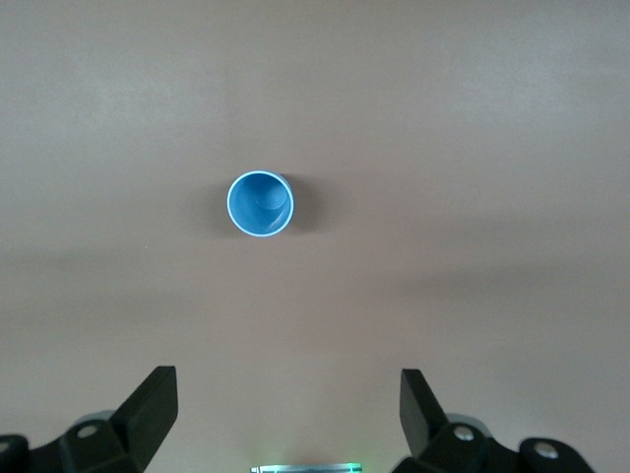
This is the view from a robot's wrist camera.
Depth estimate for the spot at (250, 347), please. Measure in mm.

616

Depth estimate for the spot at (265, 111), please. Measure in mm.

529

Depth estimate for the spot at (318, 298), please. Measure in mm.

596

